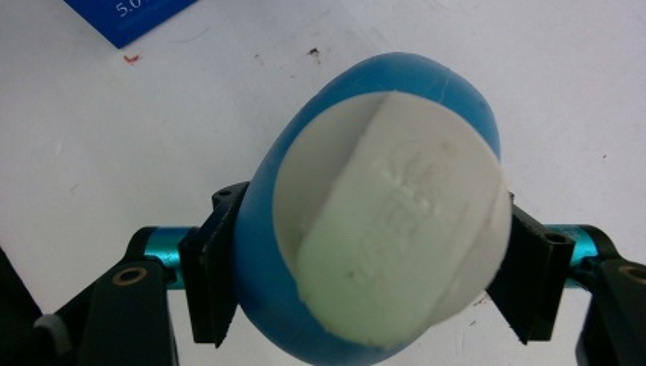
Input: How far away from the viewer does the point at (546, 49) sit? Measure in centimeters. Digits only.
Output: 25.3
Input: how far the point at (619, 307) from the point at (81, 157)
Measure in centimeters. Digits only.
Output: 28.9
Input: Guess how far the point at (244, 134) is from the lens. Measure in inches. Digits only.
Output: 9.4
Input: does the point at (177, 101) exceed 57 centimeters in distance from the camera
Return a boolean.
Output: false
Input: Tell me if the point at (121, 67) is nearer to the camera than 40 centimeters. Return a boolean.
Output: true
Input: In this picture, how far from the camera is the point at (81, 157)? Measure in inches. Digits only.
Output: 9.3
